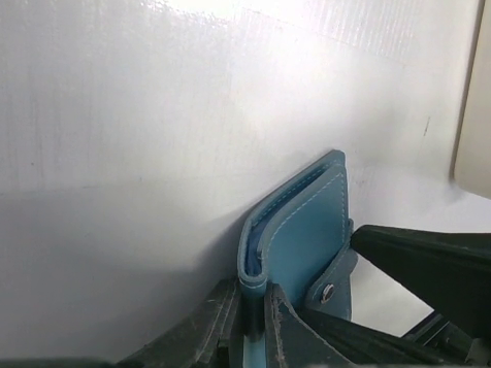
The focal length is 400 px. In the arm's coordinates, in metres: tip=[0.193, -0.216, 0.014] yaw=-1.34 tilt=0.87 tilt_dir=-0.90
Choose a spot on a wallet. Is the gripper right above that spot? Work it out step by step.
Wallet: at (297, 233)
Going straight down, the gripper lands at: (236, 275)
Gap right in the picture ≈ 0.024 m
Gap up in the picture ≈ 0.013 m
Picture right, in the arm's axes = (cos(yaw), sin(yaw)) = (cos(-1.34), sin(-1.34)) = (0.229, -0.973)
Picture up, in the arm's axes = (-sin(yaw), cos(yaw)) = (0.973, 0.229)
Move = gap right * picture right + gap up * picture up = 0.024 * (0.229, -0.973) + 0.013 * (0.973, 0.229) = (0.018, -0.020) m
Goal = tip + move = (0.193, -0.216) + (0.018, -0.020) = (0.211, -0.236) m
Distance to move = sqrt(0.018^2 + (-0.020)^2) = 0.027 m
Lined up (within 0.02 m)? 0.027 >= 0.02, so no
